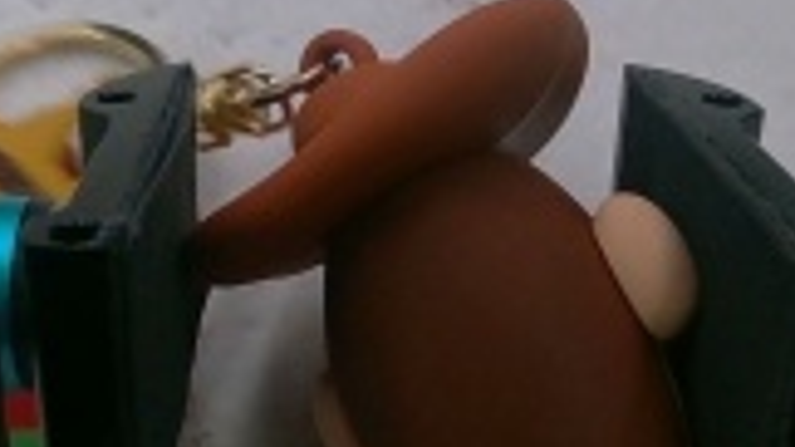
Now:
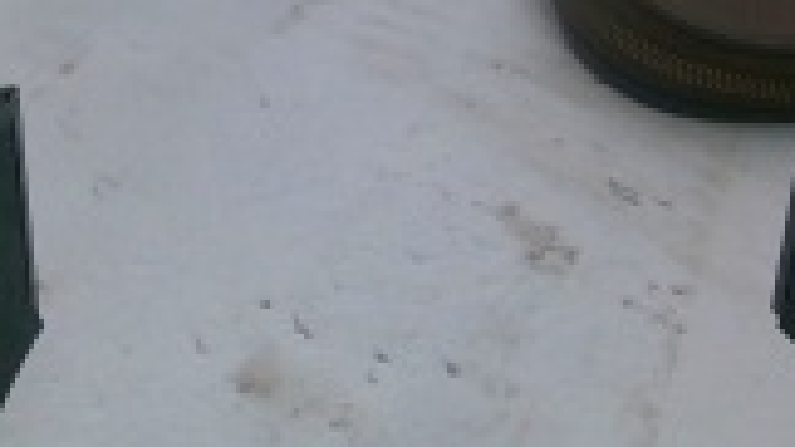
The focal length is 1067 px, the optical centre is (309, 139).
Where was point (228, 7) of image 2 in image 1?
out of view
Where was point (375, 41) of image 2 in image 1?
out of view
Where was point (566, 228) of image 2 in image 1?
out of view
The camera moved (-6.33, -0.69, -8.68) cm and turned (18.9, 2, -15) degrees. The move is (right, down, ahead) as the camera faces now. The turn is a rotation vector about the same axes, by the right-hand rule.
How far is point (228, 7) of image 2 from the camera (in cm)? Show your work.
Same point in image 1: out of view, so can't triangulate
Depth by eye ≈ 28.9 cm
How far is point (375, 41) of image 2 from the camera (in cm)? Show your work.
Same point in image 1: out of view, so can't triangulate
Depth by eye ≈ 28.6 cm
